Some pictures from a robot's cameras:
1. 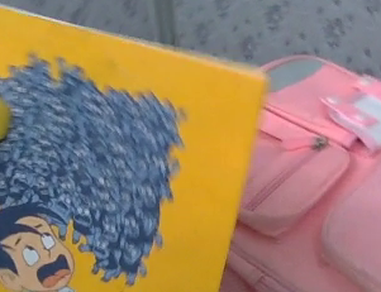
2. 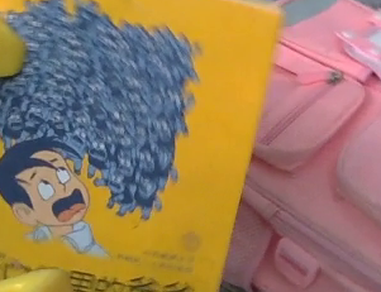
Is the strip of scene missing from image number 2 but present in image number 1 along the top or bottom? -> top
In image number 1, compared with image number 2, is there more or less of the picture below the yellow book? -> less
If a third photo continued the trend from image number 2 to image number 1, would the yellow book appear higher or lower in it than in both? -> lower
